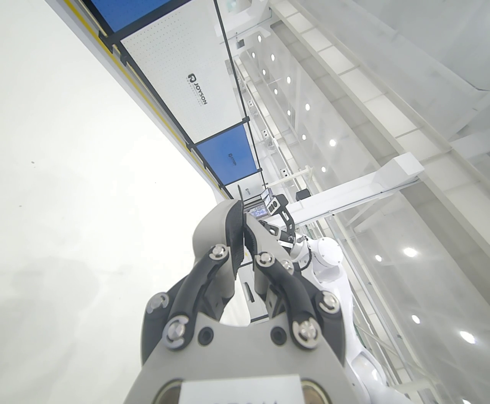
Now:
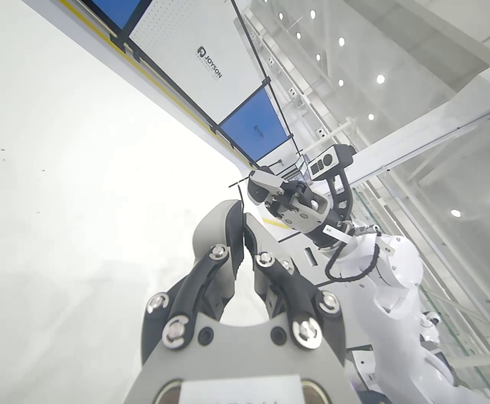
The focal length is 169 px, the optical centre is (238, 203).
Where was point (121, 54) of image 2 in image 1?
[108, 54]
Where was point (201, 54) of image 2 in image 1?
[191, 80]
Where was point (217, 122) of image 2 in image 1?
[194, 141]
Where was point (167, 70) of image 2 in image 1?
[154, 82]
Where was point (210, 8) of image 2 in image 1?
[208, 48]
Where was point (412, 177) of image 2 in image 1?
[349, 223]
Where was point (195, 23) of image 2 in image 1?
[191, 54]
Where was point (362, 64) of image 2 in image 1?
[320, 128]
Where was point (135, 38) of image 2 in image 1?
[127, 44]
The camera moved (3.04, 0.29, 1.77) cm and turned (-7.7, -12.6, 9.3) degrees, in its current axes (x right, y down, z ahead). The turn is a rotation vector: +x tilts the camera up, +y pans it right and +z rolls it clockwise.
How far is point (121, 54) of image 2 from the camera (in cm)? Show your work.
In image 1: (108, 54)
Lens distortion: small
With the camera's turn undone = (108, 54) rotated by (7.7, 12.6, -9.3) degrees = (126, 57)
Parallax in x = 126 - 121 = 5 px, too small to triangulate
Depth: about 142.5 cm
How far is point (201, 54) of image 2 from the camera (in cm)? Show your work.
In image 1: (191, 80)
Lens distortion: small
With the camera's turn undone = (191, 80) rotated by (7.7, 12.6, -9.3) degrees = (204, 56)
Parallax in x = 204 - 201 = 3 px, too small to triangulate
Depth: about 153.7 cm
